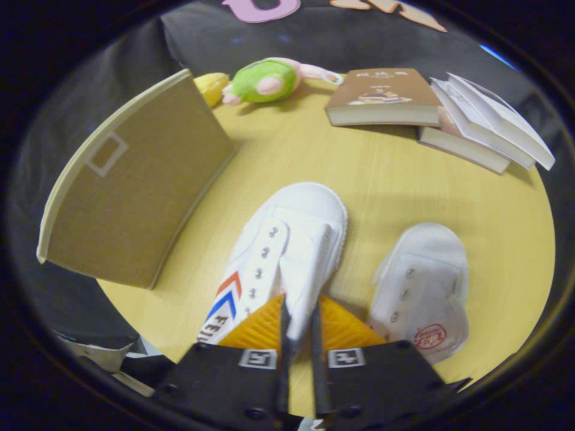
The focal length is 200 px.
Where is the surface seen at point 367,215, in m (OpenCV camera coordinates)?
(0.086, 0.000, 0.200)

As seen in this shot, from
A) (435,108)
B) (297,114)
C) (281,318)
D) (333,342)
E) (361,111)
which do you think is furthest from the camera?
(297,114)

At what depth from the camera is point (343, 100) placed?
241mm

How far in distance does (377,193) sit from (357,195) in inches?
0.94

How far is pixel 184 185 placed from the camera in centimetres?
23.3

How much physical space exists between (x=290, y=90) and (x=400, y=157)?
0.849ft

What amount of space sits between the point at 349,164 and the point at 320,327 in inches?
8.40

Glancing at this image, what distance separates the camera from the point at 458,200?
173 millimetres

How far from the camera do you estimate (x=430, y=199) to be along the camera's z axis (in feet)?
0.609

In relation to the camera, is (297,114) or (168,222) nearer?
(168,222)

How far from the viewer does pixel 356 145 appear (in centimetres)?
24.5

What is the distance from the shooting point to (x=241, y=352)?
0.213 feet

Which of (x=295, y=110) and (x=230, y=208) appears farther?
(x=295, y=110)

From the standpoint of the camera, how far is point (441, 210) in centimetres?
17.6

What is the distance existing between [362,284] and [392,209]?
99 millimetres

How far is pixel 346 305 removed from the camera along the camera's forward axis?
0.163m

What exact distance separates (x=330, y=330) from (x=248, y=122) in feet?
1.268

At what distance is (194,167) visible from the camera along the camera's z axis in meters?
0.238

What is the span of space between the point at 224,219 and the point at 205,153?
109 mm

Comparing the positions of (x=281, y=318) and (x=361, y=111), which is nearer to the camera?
(x=281, y=318)

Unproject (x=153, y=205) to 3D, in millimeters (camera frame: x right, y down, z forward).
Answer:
(-162, -16, 197)

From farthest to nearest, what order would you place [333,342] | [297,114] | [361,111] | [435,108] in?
1. [297,114]
2. [361,111]
3. [435,108]
4. [333,342]

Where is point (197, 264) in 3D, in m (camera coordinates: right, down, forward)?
(-0.112, 0.068, 0.218)
